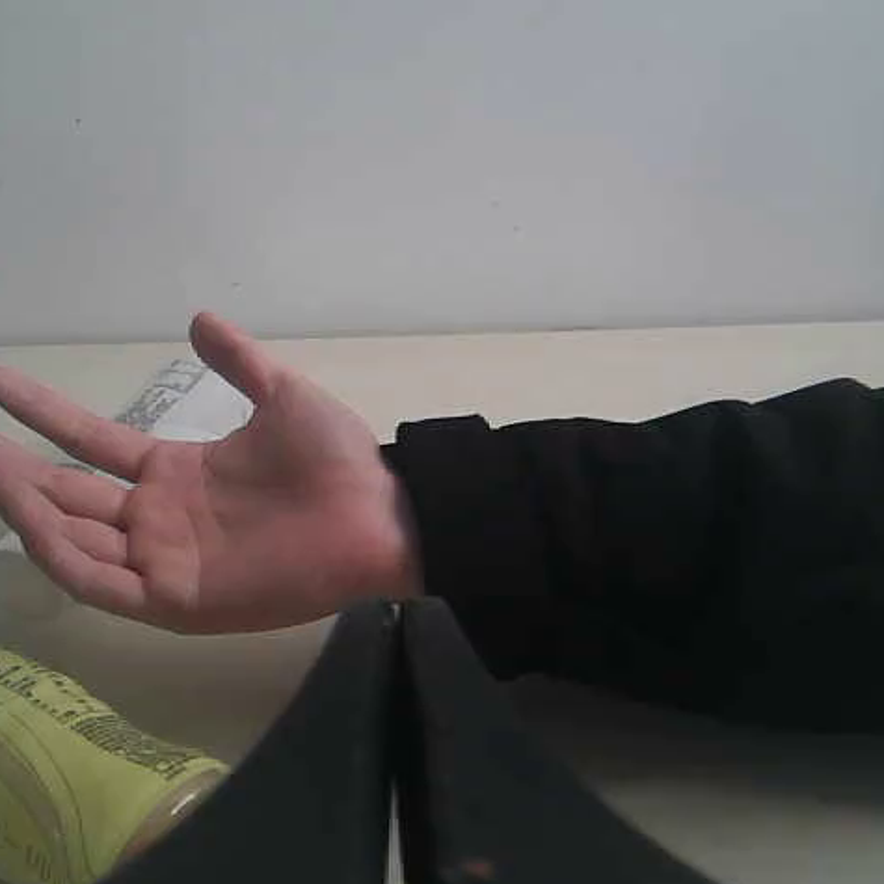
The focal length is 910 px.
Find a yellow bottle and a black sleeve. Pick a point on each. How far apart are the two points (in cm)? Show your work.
Yellow bottle: pixel (15, 767), depth ~ 28.2 cm
Black sleeve: pixel (773, 562), depth ~ 26.8 cm
Offset across the image ~ 23.4 cm
Depth offset = 28.2 - 26.8 = 1.4 cm
Distance = sqrt(offset across the image**2 + depth offset**2) = sqrt(23.4**2 + 1.4**2) = 23.4 cm
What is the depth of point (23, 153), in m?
0.646
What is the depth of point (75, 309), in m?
0.709
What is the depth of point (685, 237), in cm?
67.3
